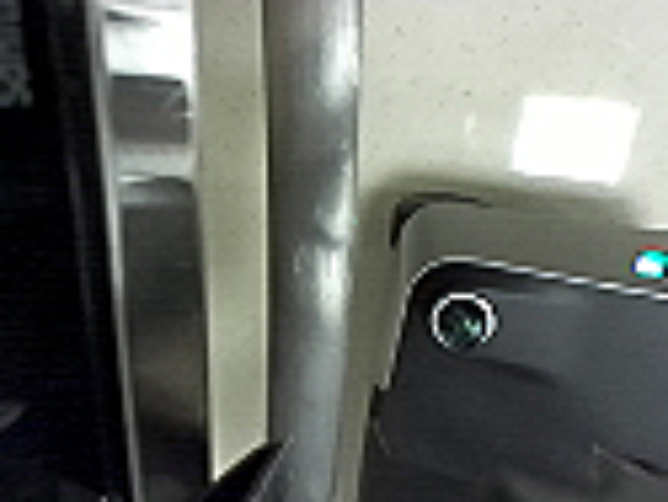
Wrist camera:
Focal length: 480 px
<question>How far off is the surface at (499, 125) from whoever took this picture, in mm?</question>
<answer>Its depth is about 614 mm.</answer>
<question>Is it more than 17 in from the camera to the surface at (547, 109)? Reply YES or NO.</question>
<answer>YES.</answer>
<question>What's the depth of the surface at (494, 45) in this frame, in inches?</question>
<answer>It's 23.1 in away.</answer>
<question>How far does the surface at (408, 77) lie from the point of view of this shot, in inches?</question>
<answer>24.4 in, roughly.</answer>
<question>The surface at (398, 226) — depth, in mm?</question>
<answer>The camera is 583 mm from the surface at (398, 226).</answer>
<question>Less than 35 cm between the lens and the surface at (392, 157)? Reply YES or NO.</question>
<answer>NO.</answer>
